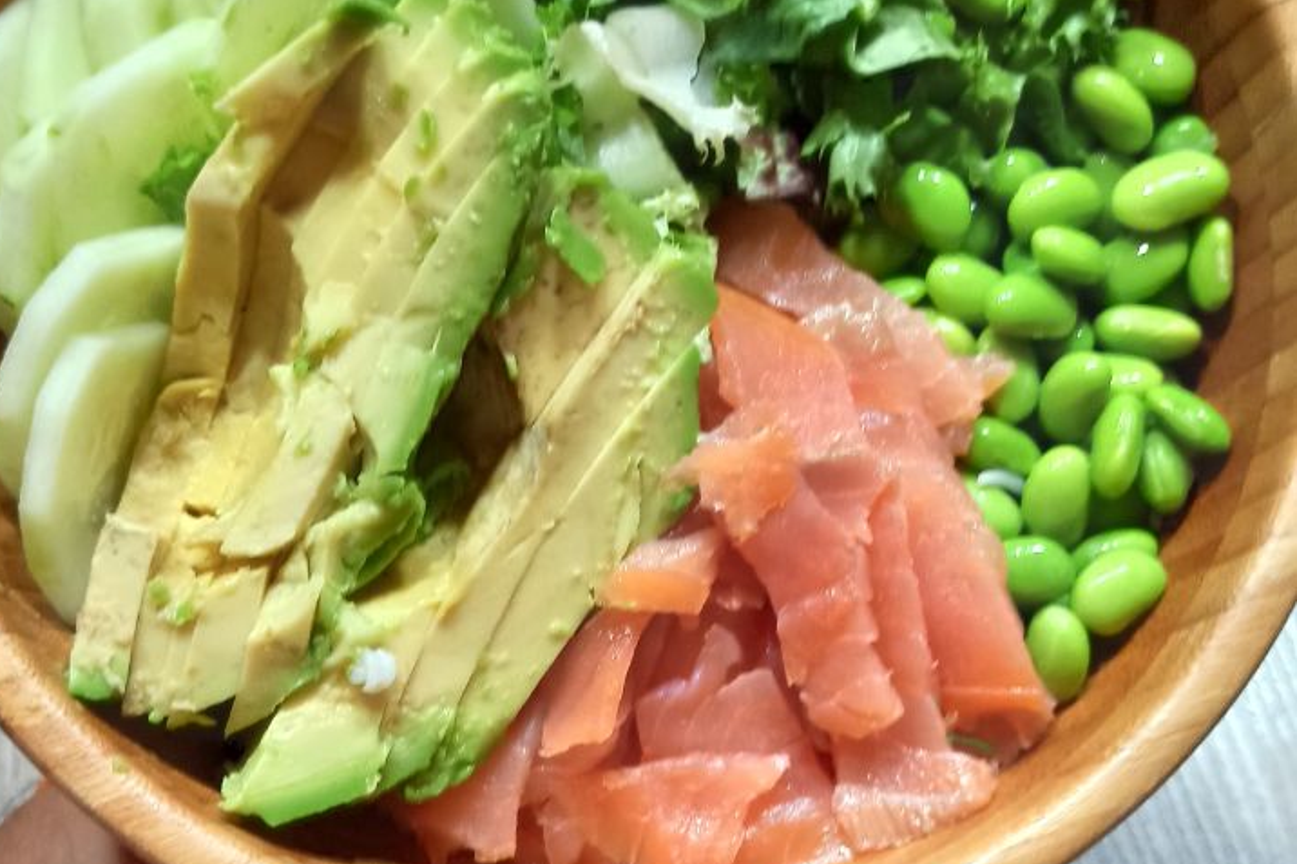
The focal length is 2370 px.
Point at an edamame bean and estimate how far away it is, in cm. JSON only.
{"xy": [1171, 191], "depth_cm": 34.7}
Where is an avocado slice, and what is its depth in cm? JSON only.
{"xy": [511, 531], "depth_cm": 32.7}
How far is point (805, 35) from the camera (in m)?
0.353
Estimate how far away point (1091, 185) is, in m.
0.357
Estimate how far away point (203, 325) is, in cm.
33.2
